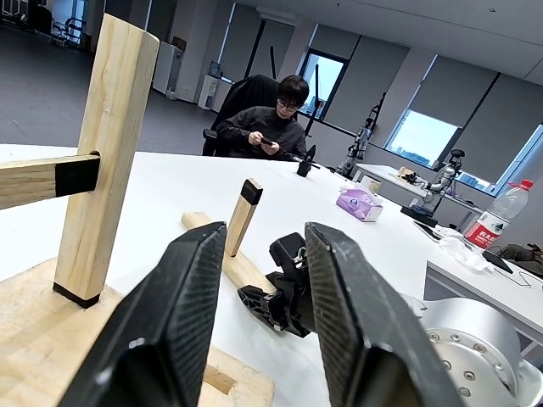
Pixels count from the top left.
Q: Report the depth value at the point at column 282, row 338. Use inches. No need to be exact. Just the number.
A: 12
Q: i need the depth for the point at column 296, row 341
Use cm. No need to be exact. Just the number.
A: 31
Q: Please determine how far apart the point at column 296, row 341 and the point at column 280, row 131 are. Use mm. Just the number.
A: 1545
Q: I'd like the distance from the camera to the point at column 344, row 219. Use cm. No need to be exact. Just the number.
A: 81
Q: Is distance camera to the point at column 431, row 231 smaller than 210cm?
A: yes
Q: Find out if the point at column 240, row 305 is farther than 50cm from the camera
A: no
